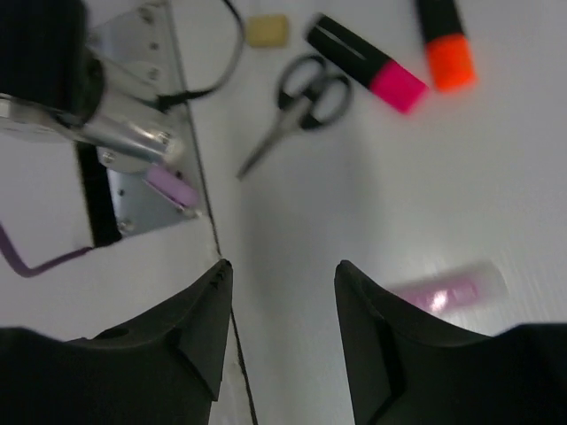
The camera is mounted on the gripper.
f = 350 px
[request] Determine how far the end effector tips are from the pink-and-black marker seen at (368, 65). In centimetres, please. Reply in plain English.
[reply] The pink-and-black marker seen at (368, 65) lies roughly 17.8 centimeters from the fingertips.
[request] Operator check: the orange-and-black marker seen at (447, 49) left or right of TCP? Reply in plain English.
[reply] For alignment with the orange-and-black marker seen at (447, 49), the direction of travel is right.
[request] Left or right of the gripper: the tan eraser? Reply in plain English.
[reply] Measured against the claw, the tan eraser lies left.
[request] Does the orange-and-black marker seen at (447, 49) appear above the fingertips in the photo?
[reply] Yes.
